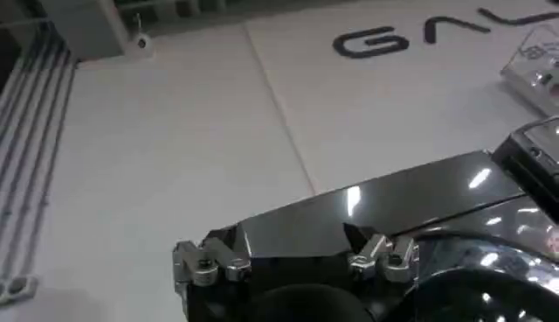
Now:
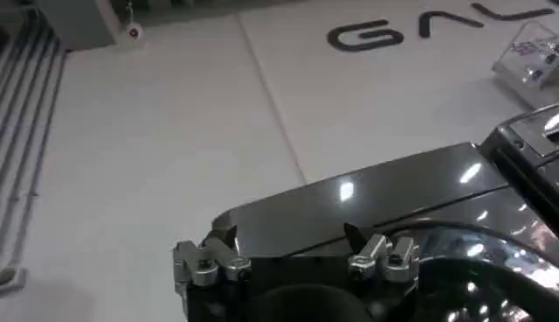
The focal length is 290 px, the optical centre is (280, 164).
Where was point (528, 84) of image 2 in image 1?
[538, 89]
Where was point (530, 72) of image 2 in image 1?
[539, 76]
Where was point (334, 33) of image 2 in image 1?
[340, 40]
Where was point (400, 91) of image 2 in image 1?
[407, 97]
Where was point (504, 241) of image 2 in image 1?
[518, 251]
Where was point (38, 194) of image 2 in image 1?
[49, 202]
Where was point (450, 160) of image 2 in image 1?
[462, 169]
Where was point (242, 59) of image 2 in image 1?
[248, 67]
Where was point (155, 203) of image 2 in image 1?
[163, 211]
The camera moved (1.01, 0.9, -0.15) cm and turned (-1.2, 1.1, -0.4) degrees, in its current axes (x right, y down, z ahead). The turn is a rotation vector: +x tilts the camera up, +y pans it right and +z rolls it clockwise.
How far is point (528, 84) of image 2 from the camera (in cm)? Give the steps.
Match in image 1: (538, 89)
Lens distortion: small
Corrected for the turn = (538, 89) rotated by (1.2, -1.1, 0.4) degrees = (530, 86)
Disparity in x = 530 − 528 = 2 px, too small to triangulate
Estimated depth ≈ 163.5 cm
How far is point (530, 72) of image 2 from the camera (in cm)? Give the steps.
Match in image 1: (539, 76)
Lens distortion: small
Corrected for the turn = (539, 76) rotated by (1.2, -1.1, 0.4) degrees = (531, 73)
Disparity in x = 531 − 530 = 1 px, too small to triangulate
Estimated depth ≈ 167.3 cm
